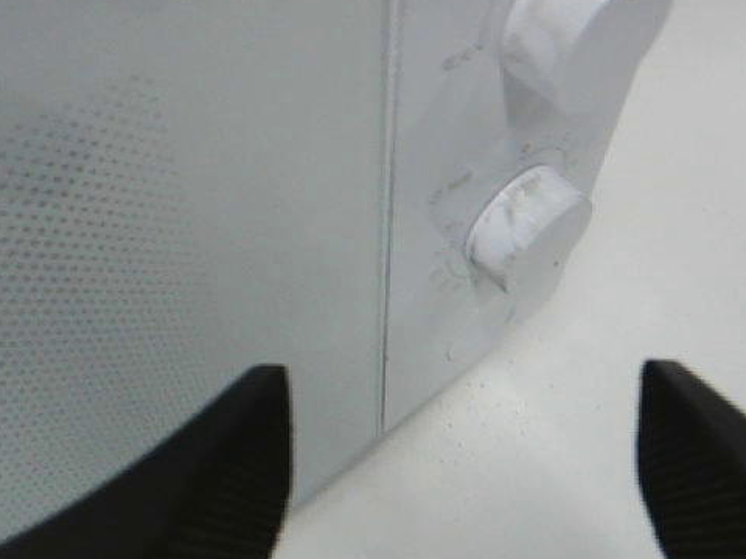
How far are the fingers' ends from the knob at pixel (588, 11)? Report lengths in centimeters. 9.4
